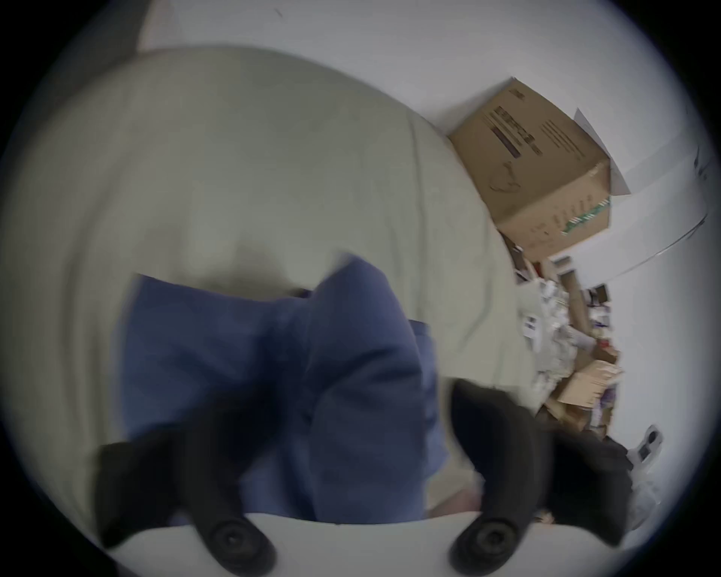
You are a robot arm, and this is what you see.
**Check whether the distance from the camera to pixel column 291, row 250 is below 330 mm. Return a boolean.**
True

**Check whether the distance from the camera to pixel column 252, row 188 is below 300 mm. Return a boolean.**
True

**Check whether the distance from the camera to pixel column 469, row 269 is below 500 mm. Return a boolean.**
True

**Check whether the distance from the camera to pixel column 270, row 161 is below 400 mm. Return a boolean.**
True

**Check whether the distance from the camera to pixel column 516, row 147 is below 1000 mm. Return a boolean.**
True

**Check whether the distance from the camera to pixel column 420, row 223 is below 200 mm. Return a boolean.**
False

